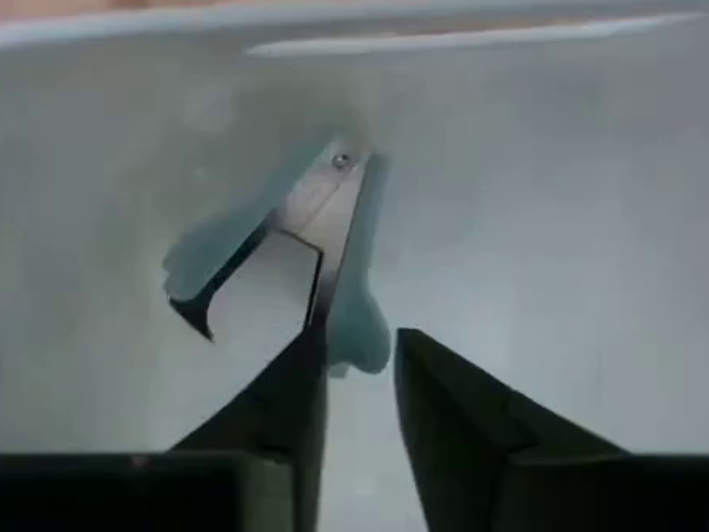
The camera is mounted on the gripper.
Q: in the gripper frame, how should the end effector translate to align with the pale blue stapler remover at (357, 274)?
Answer: Right: 0.2 centimetres / up: 0.5 centimetres
i need the depth for the pale blue stapler remover at (357, 274)
Answer: 13.3 centimetres
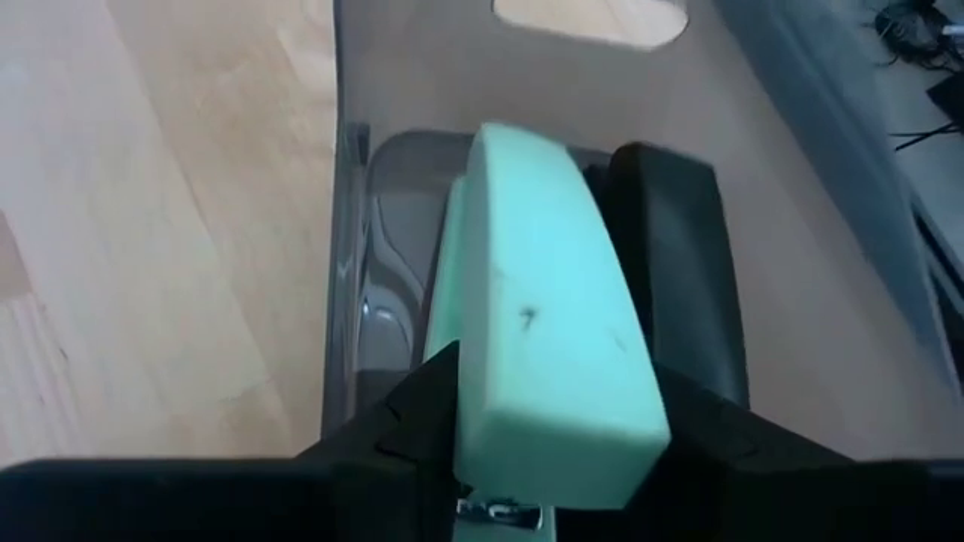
Q: in the gripper frame, how should the end effector translate to align with the mint-green stapler at (550, 286)?
Answer: Right: 0.1 centimetres / up: 2.5 centimetres
i need the depth for the mint-green stapler at (550, 286)
Answer: 8.2 centimetres
